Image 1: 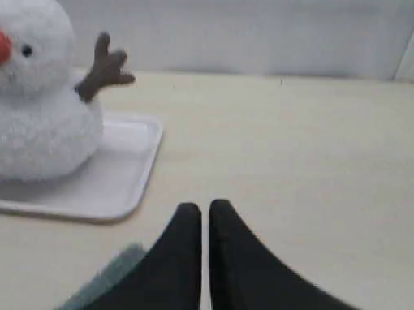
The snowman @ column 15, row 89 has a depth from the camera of 33 cm.
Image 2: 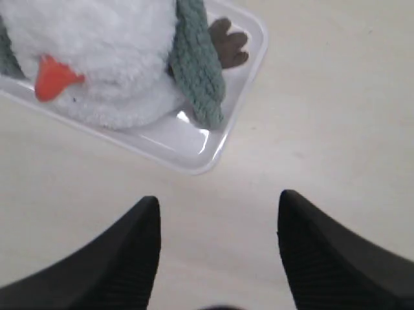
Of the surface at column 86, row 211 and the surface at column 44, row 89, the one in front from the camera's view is the surface at column 44, row 89.
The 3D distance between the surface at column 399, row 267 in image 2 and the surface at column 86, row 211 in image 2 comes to 33 cm.
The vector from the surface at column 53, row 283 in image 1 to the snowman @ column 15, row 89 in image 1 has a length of 17 cm.
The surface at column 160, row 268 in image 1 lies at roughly 8 cm from the camera.
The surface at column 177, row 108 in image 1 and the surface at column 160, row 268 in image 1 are 52 cm apart.
